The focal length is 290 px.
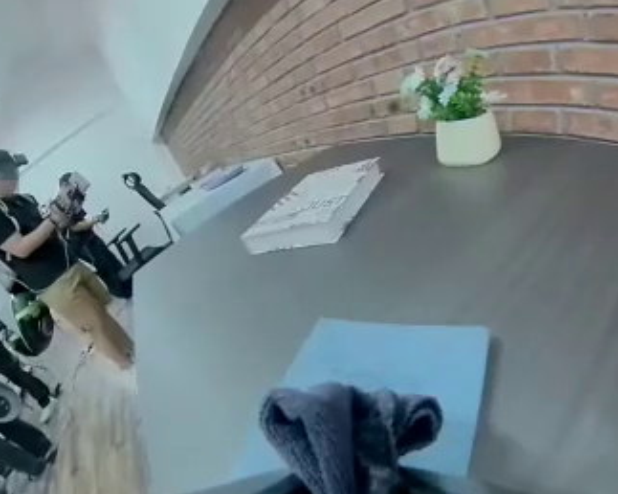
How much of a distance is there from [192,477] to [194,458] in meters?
0.017

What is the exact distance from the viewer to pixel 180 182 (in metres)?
3.864

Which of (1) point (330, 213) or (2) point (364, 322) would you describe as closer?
(2) point (364, 322)

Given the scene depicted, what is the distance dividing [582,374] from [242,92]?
1632mm

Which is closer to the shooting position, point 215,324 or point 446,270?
point 446,270

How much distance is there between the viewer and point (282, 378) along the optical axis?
0.756 ft

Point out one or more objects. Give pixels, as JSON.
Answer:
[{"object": "dark cloth", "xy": [345, 420]}]

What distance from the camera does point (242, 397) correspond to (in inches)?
9.09

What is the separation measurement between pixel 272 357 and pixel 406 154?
0.560 m

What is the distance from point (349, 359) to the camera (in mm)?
208

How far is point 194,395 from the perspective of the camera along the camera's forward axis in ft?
0.858

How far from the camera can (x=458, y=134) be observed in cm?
44.7

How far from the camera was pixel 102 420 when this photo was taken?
5.087 feet

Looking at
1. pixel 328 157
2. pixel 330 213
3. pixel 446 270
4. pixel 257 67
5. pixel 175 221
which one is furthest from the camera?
pixel 175 221

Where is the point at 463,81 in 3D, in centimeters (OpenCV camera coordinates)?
(22.9, -27.4, 40.8)

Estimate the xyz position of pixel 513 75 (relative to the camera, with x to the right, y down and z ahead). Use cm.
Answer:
(37.7, -36.3, 47.1)

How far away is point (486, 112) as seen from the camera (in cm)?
43.5

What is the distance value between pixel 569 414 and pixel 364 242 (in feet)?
0.964
